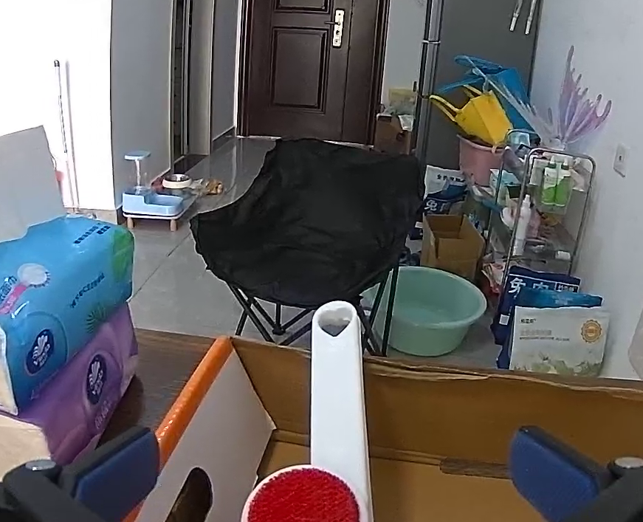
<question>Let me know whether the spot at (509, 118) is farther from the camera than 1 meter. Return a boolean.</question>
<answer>true</answer>
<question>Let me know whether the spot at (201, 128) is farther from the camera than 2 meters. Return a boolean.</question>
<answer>true</answer>
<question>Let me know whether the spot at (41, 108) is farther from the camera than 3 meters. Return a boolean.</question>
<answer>false</answer>
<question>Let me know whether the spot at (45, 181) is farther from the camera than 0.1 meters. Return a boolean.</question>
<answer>true</answer>
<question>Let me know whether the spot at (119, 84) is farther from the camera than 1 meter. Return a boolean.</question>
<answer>true</answer>
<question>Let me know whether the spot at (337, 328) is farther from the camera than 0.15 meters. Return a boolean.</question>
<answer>true</answer>
